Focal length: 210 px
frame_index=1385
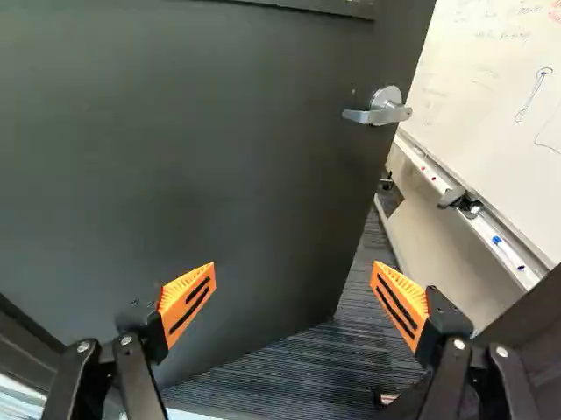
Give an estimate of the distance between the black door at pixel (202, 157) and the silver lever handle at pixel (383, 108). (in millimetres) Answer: Roughly 384 mm
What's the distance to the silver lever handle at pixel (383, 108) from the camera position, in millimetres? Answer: Roughly 432 mm
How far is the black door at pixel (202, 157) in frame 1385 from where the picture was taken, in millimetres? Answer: Roughly 416 mm
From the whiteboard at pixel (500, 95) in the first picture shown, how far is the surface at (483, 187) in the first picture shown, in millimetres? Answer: Roughly 312 mm
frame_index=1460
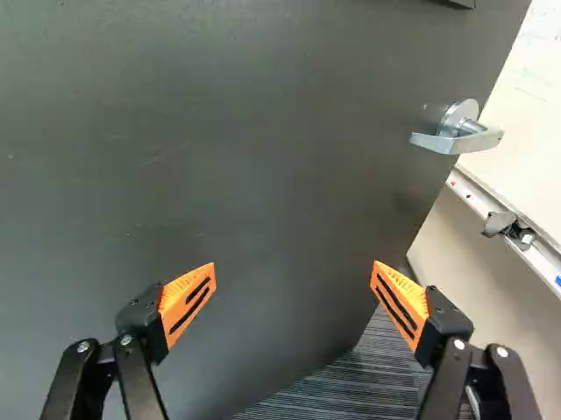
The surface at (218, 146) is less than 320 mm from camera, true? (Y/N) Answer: Y
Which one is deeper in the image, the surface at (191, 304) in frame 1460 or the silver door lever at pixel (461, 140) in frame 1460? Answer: The silver door lever at pixel (461, 140) in frame 1460
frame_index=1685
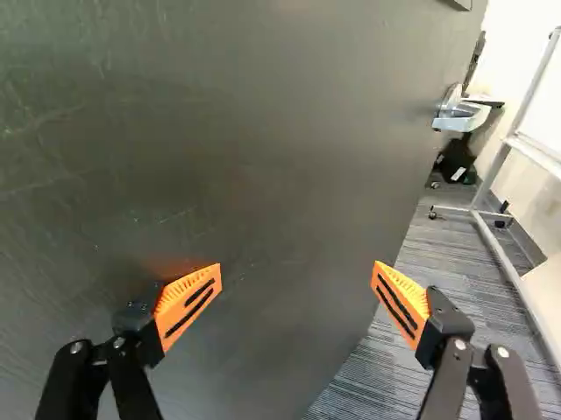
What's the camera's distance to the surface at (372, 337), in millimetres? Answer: Roughly 1003 mm
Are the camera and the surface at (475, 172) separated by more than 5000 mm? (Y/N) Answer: N
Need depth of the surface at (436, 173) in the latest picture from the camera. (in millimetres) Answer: Roughly 2373 mm
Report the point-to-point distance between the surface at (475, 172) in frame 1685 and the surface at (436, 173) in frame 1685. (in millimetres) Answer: Roughly 348 mm
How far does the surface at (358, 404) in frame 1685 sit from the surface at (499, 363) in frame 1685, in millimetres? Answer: Roughly 996 mm
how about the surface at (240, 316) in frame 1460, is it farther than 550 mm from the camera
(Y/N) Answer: N
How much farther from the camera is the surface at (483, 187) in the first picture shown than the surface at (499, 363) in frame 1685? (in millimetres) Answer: 647 mm
